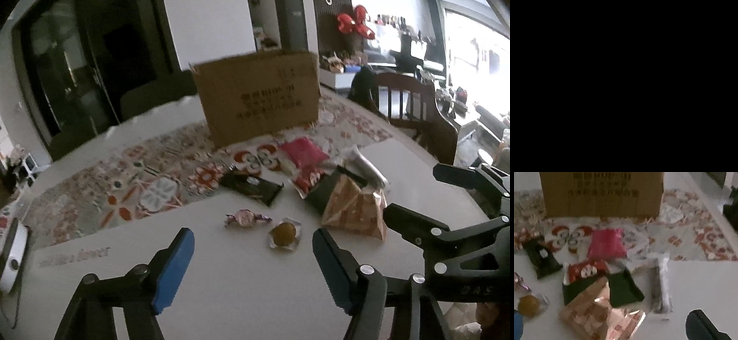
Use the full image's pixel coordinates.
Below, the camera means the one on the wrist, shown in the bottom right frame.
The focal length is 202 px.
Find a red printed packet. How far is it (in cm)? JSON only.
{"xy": [584, 270], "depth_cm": 25.4}
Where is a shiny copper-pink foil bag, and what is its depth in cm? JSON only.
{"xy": [605, 320], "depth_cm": 17.6}
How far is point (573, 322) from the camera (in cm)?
19.5
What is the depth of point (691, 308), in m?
0.22
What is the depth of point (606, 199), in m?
0.37
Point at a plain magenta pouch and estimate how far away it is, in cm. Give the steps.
Location: (606, 243)
Opposite edges: (589, 244), (623, 244)
Size in the image = 623 - 589 = 34 px
True size ~ 5.0 cm
Depth = focal length * true size / size in the image = 202 * 5.0 / 34 = 29.7 cm
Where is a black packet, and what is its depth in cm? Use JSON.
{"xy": [543, 257], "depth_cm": 29.0}
